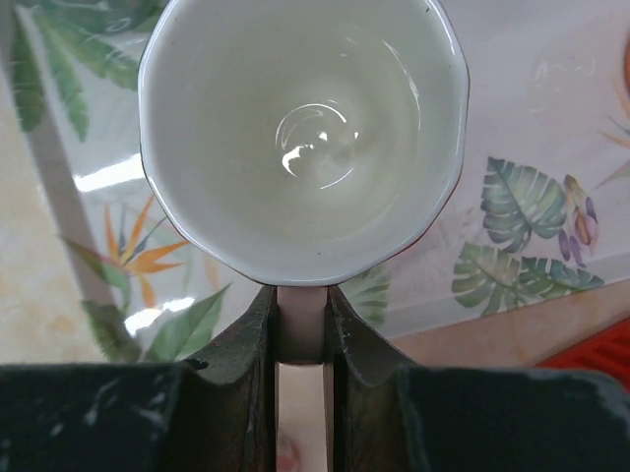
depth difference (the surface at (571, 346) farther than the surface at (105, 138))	56 millimeters
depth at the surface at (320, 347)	118 millimeters
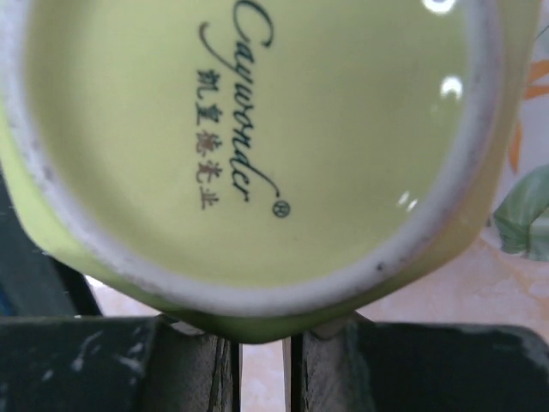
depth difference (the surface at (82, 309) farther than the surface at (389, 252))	186 millimeters
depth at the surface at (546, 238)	152 millimeters
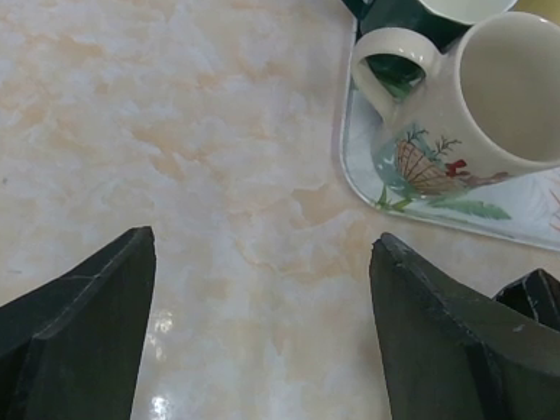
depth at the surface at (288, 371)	391 millimeters
